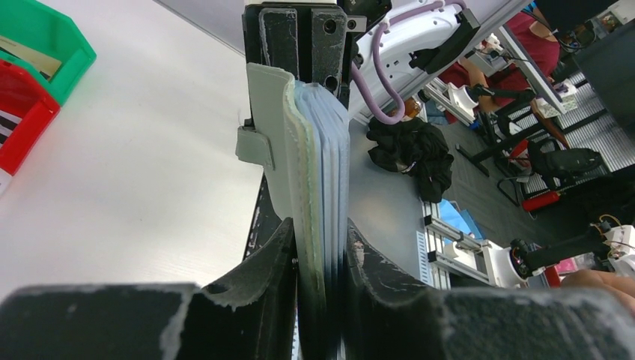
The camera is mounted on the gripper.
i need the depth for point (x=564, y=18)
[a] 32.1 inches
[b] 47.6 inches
[a] 32.1 inches
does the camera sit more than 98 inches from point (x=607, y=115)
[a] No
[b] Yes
[b] Yes
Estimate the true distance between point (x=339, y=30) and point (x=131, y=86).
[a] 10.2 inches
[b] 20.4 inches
[b] 20.4 inches
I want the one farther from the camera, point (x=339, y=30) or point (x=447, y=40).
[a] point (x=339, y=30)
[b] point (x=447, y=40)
[b] point (x=447, y=40)
